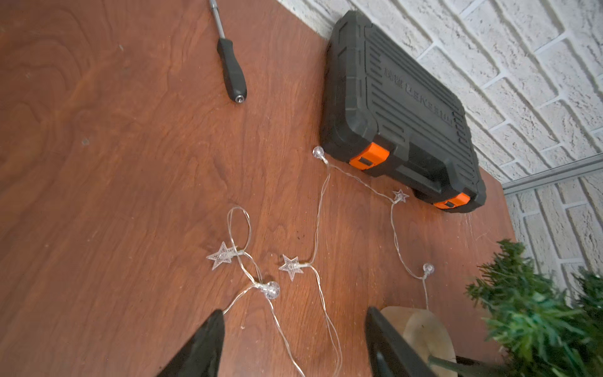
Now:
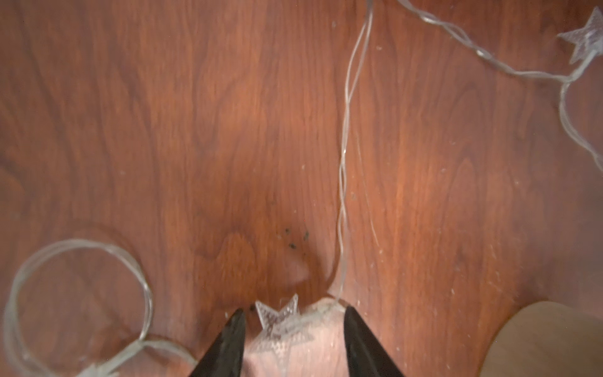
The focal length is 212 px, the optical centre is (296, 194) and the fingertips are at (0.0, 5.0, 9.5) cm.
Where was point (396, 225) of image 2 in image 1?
[335, 245]
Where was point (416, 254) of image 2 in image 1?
[342, 260]
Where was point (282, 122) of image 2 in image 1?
[301, 196]
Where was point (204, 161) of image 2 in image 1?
[277, 199]
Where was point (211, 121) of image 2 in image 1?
[281, 190]
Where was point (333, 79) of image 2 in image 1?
[318, 188]
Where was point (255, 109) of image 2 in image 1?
[294, 190]
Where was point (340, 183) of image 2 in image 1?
[317, 221]
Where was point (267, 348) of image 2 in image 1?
[286, 270]
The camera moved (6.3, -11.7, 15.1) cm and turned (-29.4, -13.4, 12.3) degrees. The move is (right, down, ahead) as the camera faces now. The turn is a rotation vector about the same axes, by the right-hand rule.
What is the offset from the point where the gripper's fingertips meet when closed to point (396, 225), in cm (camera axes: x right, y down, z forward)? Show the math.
In image 1: (335, 245)
Lens distortion: small
Corrected for the turn = (335, 245) rotated by (29.4, 13.4, -12.3) degrees = (391, 117)
Parallax in y = 117 - 225 = -108 px
Pixels from centre = 117 - 194 = -77 px
Depth = (focal length * move down - pixels from centre * move ahead) / parallax = (212 * (-11.7) - (-77) * 15.1) / (-108) = (-2480.4 - (-1162.7)) / (-108) = -1317.7 / (-108) = 12.2 cm
Right of the camera = (x - centre x) * depth / focal length = (396 - 296) * 12.2 / 212 = 5.8 cm
Down from the camera = (y - centre y) * depth / focal length = (225 - 194) * 12.2 / 212 = 1.8 cm
From the fingertips = (right, down, depth) - fingertips = (5.8, 1.8, 12.2) - (0.0, 5.0, 9.5) = (5.8, -3.2, 2.7) cm
Between the fingers? no
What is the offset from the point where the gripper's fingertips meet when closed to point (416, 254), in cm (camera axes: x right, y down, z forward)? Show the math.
In image 1: (342, 260)
Lens distortion: small
Corrected for the turn = (342, 260) rotated by (29.4, 13.4, -12.3) degrees = (400, 132)
Parallax in y = 132 - 254 = -122 px
Pixels from centre = 132 - 194 = -62 px
Depth = (focal length * move down - pixels from centre * move ahead) / parallax = (212 * (-11.7) - (-62) * 15.1) / (-122) = (-2480.4 - (-936.2)) / (-122) = -1544.2 / (-122) = 12.7 cm
Right of the camera ≈ 7.3 cm
Down from the camera ≈ 3.4 cm
From the fingertips = (right, down, depth) - fingertips = (7.3, 3.4, 12.7) - (0.0, 5.0, 9.5) = (7.3, -1.6, 3.2) cm
Between the fingers? no
